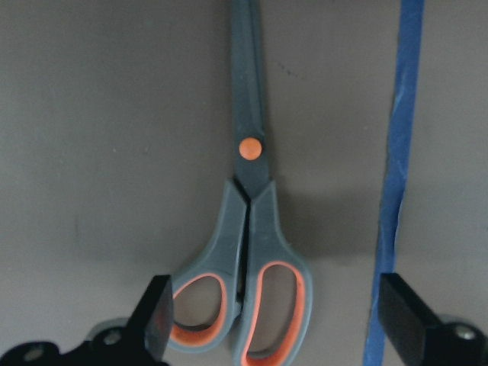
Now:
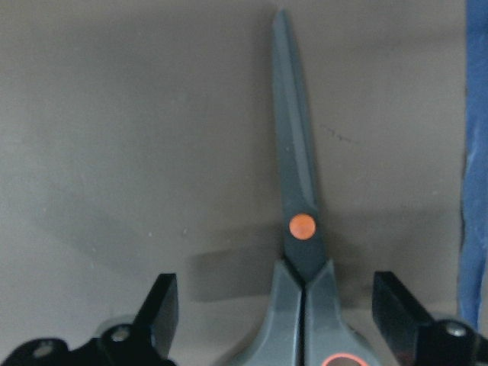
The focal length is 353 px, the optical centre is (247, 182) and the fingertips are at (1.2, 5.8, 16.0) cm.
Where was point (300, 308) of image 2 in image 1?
[245, 220]
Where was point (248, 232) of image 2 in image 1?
[204, 153]
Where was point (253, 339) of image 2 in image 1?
[204, 248]
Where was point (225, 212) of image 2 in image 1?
[184, 134]
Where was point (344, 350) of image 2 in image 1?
[280, 258]
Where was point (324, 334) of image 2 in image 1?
[264, 244]
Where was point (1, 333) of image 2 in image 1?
out of view
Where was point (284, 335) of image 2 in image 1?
[229, 244]
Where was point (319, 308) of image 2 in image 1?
[261, 221]
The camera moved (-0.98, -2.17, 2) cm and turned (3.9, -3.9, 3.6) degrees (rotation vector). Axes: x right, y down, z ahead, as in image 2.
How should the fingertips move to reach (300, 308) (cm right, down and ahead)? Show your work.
Match in image 1: (245, 220)
Lens distortion: small
Without the rotation = (245, 220) rotated by (-3.9, 3.9, -3.6) degrees = (272, 244)
Shift in y = 244 - 308 = -64 px
Pixels from centre = 244 - 182 = 62 px
Depth = (focal length × move down - pixels from centre × move ahead) / shift = (353 × (-2.17) - 62 × 2) / (-64) = (-766.01 - 124) / (-64) = -890.01 / (-64) = 13.9 cm
Right of the camera = (x - centre x) × depth / focal length = (300 - 247) × 13.9 / 353 = 2.1 cm
Down from the camera = (y - centre y) × depth / focal length = (308 - 182) × 13.9 / 353 = 5.0 cm
Offset = (right, down, depth) - fingertips = (2.1, 5.0, 13.9) - (1.2, 5.8, 16.0) = (0.9, -0.8, -2.1) cm
Between the fingers? maybe
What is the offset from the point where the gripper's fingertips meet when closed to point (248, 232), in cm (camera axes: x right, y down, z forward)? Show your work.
Match in image 1: (204, 153)
Lens distortion: small
Without the rotation = (204, 153) rotated by (-3.9, 3.9, -3.6) degrees = (227, 179)
Shift in y = 179 - 232 = -53 px
Pixels from centre = 179 - 182 = -3 px
Depth = (focal length × move down - pixels from centre × move ahead) / shift = (353 × (-2.17) - (-3) × 2) / (-53) = (-766.01 - (-6)) / (-53) = -760.01 / (-53) = 14.3 cm
Right of the camera = (x - centre x) × depth / focal length = (248 - 247) × 14.3 / 353 = 0.0 cm
Down from the camera = (y - centre y) × depth / focal length = (232 - 182) × 14.3 / 353 = 2.0 cm
Offset = (right, down, depth) - fingertips = (0.0, 2.0, 14.3) - (1.2, 5.8, 16.0) = (-1.2, -3.8, -1.7) cm
Between the fingers? no
